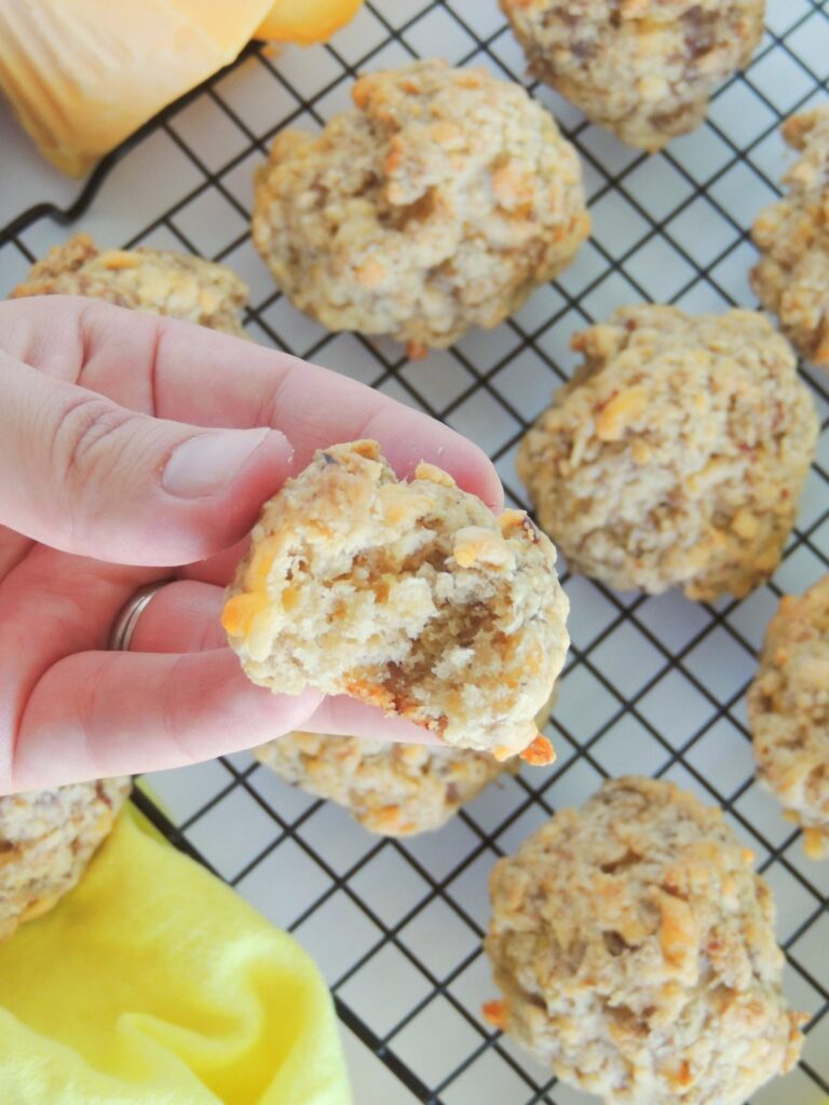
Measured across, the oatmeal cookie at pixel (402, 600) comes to 4.3cm.
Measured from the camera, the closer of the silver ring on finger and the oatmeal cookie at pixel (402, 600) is the oatmeal cookie.
